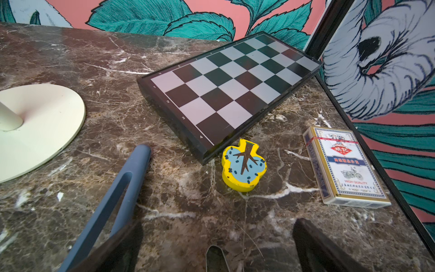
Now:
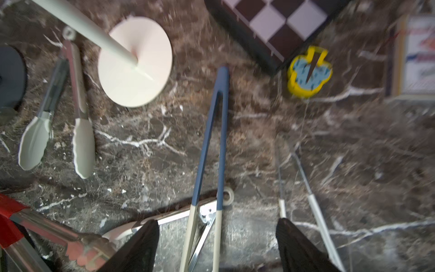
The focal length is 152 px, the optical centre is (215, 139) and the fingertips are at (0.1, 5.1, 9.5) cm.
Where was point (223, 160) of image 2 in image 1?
out of view
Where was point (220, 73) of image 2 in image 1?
[137, 151]
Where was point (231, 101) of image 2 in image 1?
[146, 191]
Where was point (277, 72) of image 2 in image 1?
[208, 158]
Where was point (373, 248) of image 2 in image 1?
out of view
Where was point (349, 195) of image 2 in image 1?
out of view
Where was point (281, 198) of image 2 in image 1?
out of view
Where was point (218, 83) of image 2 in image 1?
[129, 162]
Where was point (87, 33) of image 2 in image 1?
out of view
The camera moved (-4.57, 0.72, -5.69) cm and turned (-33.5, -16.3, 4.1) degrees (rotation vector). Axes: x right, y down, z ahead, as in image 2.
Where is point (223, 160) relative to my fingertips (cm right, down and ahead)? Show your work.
Same point in image 1: out of view, so can't triangulate
Estimated depth ≈ 21.6 cm
Right of the camera ≈ 1.2 cm
Down from the camera ≈ 2.8 cm
From the fingertips = (right, down, depth) − fingertips = (1.2, 2.8, 21.6) − (0.1, 5.1, 9.5) = (1.1, -2.3, 12.1) cm
Between the fingers? no
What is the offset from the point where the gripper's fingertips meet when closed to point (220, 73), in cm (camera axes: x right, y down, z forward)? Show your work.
Same point in image 1: (137, 151)
Lens distortion: small
Without the rotation = (137, 151) rotated by (33.5, 16.3, -4.1) degrees = (179, 63)
Parallax in x = 179 − 220 = -41 px
Pixels from centre = 179 − 215 = -36 px
Depth = (focal length × move right − pixels from centre × move ahead) ÷ parallax = (152 × (-4.57) − (-36) × (-5.69)) ÷ (-41) = (-694.64 − 204.84) ÷ (-41) = -899.48 ÷ (-41) = 21.9 cm
Right of the camera ≈ 0.8 cm
Down from the camera ≈ -8.9 cm
From the fingertips = (right, down, depth) − fingertips = (0.8, -8.9, 21.9) − (0.1, 5.1, 9.5) = (0.7, -14.0, 12.4) cm
Between the fingers? no
